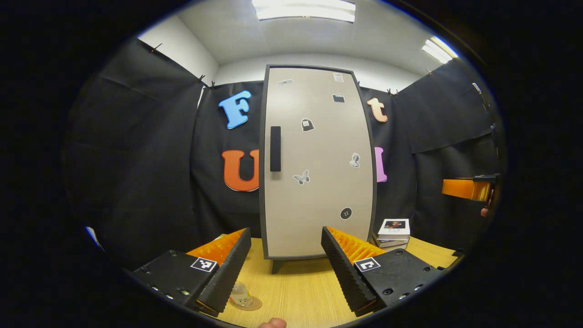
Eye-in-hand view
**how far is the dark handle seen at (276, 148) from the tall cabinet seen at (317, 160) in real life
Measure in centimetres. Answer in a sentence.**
The distance from the tall cabinet seen at (317, 160) to the dark handle seen at (276, 148) is 13.0cm.

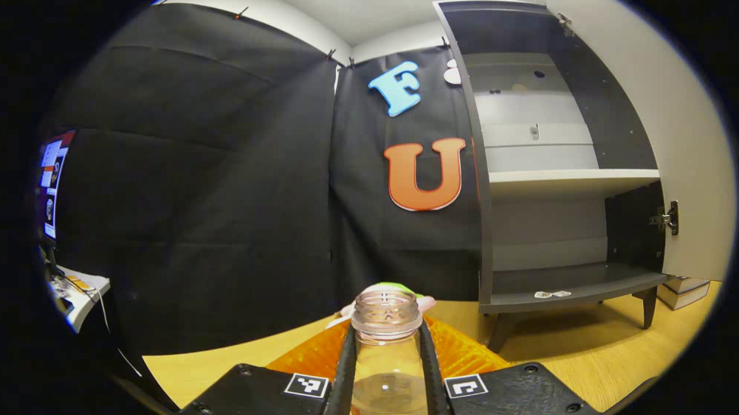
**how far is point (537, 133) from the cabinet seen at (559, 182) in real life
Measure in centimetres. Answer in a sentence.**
The distance from the cabinet seen at (559, 182) to point (537, 133) is 33.1cm.

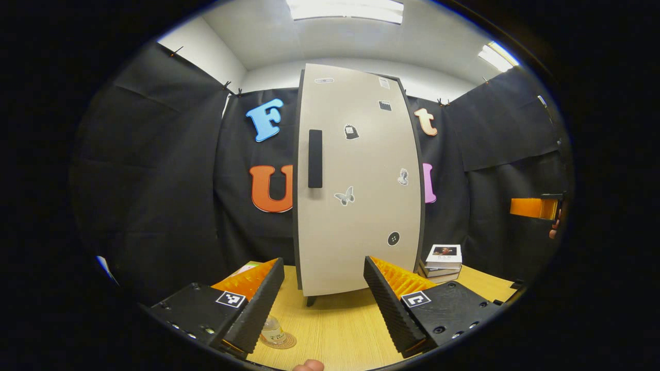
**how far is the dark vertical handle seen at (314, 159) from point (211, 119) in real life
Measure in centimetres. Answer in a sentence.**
The distance from point (211, 119) to the dark vertical handle seen at (314, 159) is 87.2cm.

